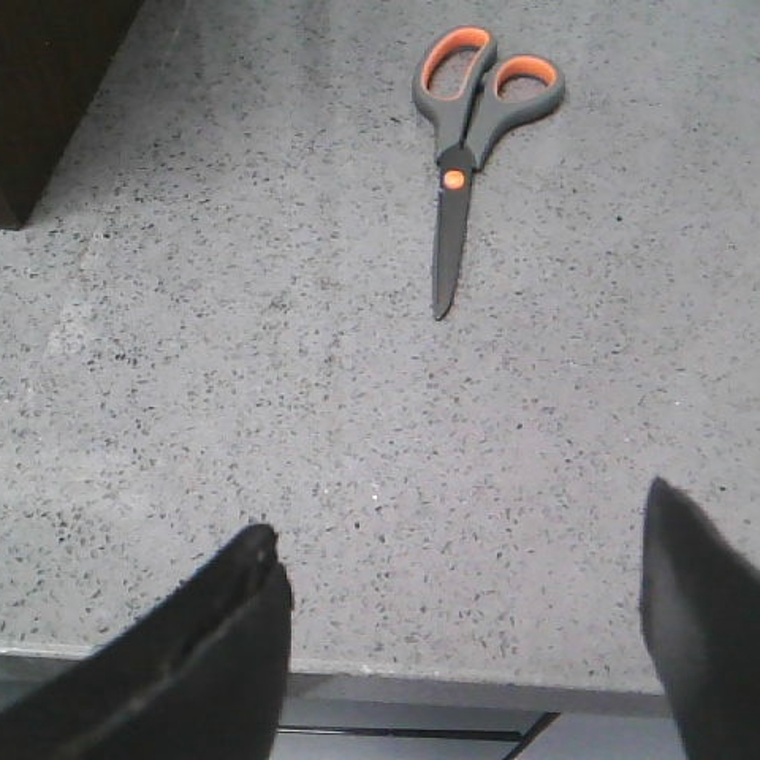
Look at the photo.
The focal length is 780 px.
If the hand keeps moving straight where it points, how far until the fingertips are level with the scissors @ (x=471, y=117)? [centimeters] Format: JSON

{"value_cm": 32.4}

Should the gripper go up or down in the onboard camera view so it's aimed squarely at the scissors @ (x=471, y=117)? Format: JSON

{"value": "up"}

